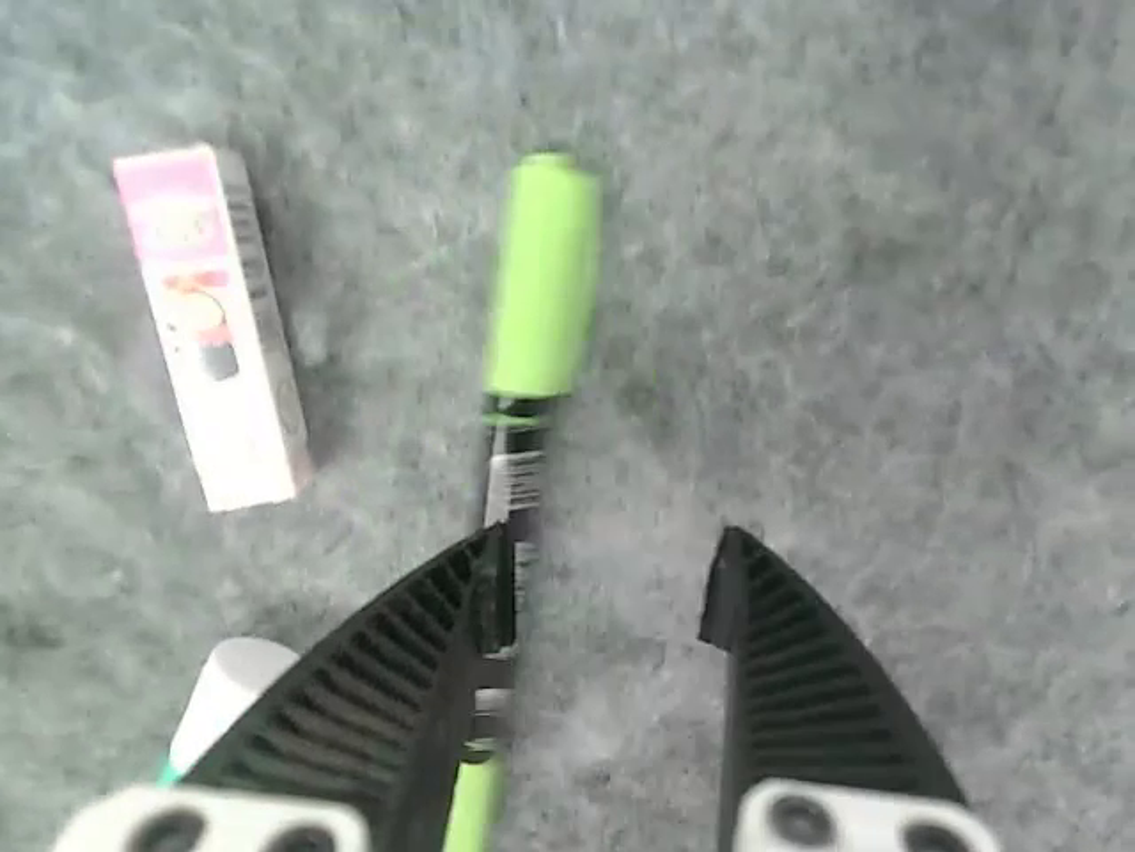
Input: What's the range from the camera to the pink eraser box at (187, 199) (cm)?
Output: Somewhere near 13.7 cm.
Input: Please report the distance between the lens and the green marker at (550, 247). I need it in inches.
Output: 5.7 in.
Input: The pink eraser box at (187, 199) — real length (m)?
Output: My estimate is 0.063 m.
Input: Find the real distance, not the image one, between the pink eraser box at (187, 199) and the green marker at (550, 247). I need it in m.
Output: Roughly 0.062 m.
